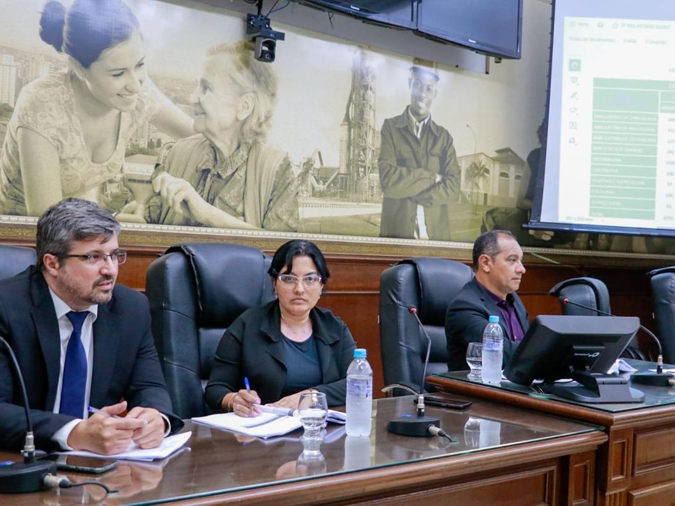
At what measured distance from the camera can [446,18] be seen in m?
4.44

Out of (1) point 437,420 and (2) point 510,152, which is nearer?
(1) point 437,420

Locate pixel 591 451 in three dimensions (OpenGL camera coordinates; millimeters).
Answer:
(642, -500, -1961)

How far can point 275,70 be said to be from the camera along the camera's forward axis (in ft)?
13.0

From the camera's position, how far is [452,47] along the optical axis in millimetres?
4773

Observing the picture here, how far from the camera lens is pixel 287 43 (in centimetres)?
402

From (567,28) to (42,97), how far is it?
3.23m

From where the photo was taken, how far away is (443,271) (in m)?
3.16

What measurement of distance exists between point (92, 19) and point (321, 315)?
5.75 ft

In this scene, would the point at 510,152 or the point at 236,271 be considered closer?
the point at 236,271

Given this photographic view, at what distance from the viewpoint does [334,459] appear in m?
1.56

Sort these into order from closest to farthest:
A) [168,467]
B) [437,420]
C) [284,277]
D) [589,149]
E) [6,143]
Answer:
[168,467] → [437,420] → [284,277] → [6,143] → [589,149]

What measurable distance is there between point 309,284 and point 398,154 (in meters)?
2.20

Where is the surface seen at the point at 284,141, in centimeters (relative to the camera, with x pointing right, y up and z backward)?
(-28, 57, -400)

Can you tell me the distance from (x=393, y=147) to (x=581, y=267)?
5.74ft

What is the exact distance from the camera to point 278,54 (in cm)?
398

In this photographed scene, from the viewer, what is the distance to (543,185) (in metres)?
4.87

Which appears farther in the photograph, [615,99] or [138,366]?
[615,99]

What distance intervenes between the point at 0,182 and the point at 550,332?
7.39 feet

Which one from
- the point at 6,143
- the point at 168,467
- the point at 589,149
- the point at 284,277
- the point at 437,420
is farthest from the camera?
the point at 589,149

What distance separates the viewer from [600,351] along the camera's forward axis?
2.22 metres

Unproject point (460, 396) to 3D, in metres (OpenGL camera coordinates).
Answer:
(0.38, -0.44, -2.38)

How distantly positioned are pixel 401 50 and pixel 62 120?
2.08 m
